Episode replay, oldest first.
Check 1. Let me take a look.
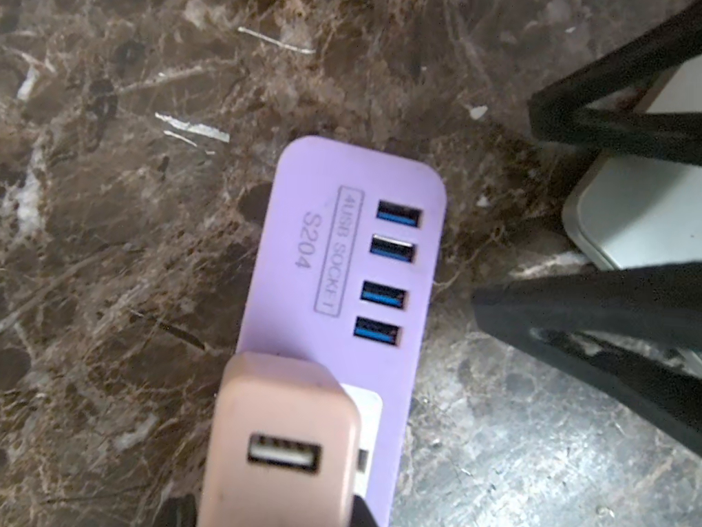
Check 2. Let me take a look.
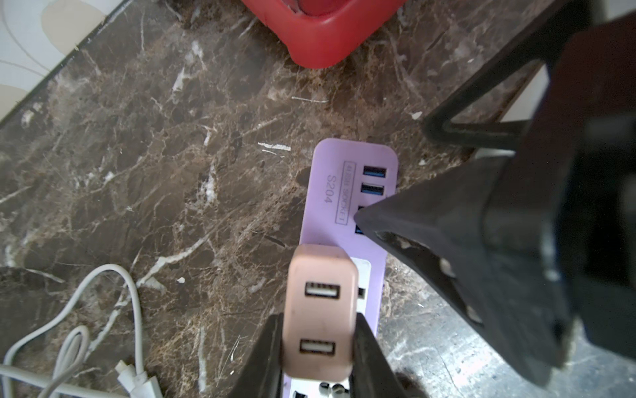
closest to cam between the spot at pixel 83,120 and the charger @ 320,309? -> the charger @ 320,309
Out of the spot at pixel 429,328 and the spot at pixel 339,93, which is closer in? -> the spot at pixel 429,328
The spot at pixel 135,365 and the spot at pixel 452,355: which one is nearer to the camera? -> the spot at pixel 452,355
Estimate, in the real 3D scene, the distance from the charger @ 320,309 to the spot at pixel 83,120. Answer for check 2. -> 26.0 cm
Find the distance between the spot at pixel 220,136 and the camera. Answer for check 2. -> 17.6 cm
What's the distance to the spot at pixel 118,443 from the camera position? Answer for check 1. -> 13.7 cm
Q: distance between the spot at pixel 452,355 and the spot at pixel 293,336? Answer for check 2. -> 12.1 cm
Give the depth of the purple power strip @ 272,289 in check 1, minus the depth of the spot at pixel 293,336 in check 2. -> 4.8 cm
